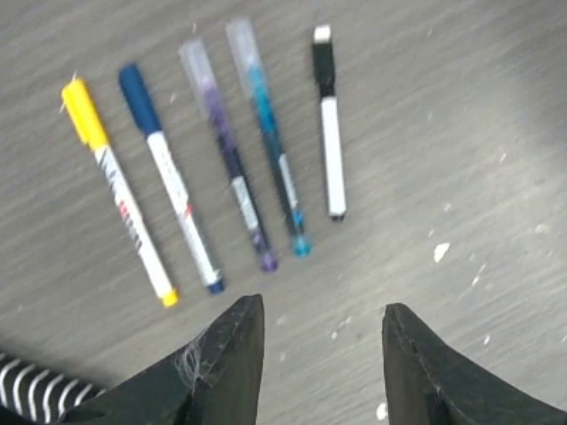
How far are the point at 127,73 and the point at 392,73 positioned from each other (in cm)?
15.3

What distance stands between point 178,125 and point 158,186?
0.125 feet

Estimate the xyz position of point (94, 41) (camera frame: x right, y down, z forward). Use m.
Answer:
(-0.109, -0.099, 0.338)

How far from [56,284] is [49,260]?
0.015m

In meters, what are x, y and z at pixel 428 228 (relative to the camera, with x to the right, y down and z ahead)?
(0.088, 0.010, 0.332)

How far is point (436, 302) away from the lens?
0.334 meters

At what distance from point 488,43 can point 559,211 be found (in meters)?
0.110

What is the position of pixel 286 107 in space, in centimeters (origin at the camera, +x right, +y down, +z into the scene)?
(0.2, -6.2, 33.3)

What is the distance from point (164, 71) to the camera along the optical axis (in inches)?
13.24

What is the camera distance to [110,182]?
13.10 inches

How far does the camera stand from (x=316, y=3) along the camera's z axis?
0.330 meters

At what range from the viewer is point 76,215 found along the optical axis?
343mm

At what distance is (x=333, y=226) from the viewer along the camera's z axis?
335 millimetres

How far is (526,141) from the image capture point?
32.7 centimetres

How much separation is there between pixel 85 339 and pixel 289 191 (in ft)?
0.506

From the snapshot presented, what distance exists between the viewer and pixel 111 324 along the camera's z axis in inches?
13.57

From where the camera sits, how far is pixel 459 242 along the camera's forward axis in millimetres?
332

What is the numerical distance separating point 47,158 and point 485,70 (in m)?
0.265
